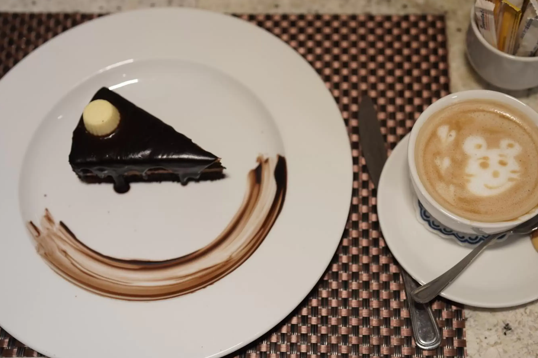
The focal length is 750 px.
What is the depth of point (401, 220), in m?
0.588
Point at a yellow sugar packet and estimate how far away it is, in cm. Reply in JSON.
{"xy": [507, 26], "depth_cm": 58.7}
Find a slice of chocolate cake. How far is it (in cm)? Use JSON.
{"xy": [133, 146], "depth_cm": 62.3}
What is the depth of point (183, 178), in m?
0.626
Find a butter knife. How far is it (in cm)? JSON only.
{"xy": [375, 168], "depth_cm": 61.8}
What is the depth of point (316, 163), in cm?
60.0
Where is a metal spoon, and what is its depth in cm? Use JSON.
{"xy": [471, 256], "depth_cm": 56.6}
